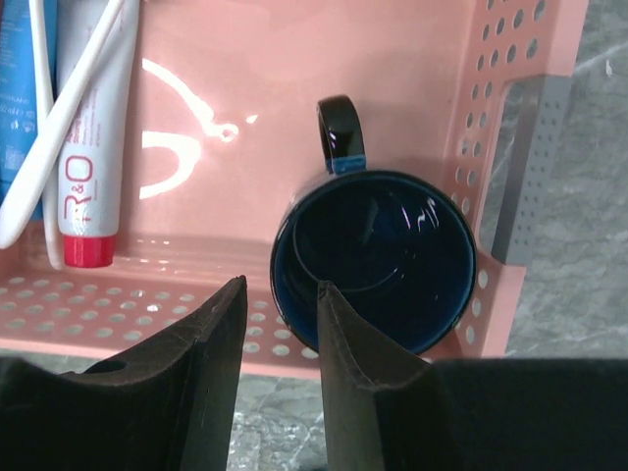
From the fingertips, the distance to the toothpaste tube at (93,146) comes to 149 mm.
To be in line with the dark blue mug at (373,235), the fingertips should slide 53 mm right.
To center on the pink basket at (240,61), the arm must translate left.
